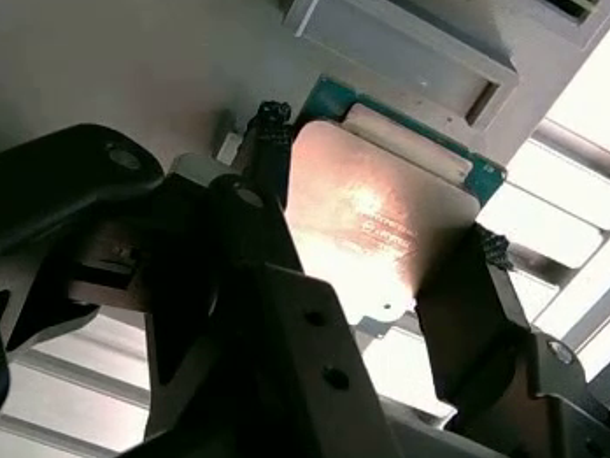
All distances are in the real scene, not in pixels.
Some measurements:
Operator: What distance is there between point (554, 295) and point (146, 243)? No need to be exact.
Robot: Roughly 0.17 m in a straight line.
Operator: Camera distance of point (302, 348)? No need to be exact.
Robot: Around 0.08 m.
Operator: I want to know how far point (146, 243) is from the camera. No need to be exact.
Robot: The camera is 0.10 m from point (146, 243).
